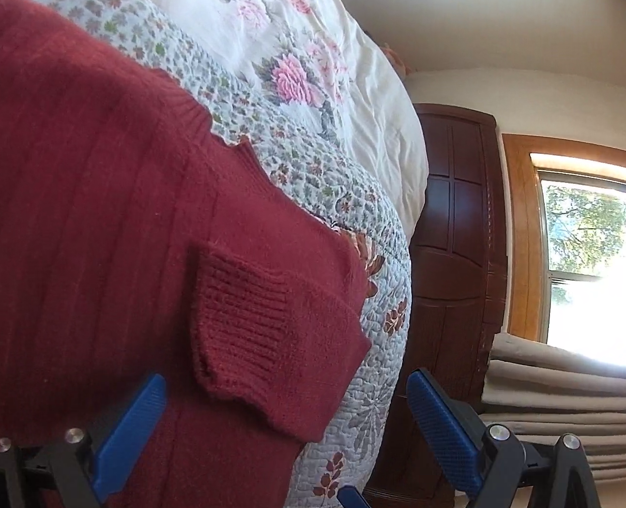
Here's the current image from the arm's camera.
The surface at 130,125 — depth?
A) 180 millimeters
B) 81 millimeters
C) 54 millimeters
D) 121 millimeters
D)
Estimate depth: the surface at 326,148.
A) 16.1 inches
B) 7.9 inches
A)
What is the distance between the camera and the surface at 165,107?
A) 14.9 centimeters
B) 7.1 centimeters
A)
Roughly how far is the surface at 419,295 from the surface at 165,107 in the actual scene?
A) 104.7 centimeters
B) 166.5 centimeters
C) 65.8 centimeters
A)
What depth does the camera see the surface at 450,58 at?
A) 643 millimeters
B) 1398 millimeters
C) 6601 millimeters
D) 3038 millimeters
B)
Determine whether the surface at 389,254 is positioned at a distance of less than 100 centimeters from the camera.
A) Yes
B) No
A)
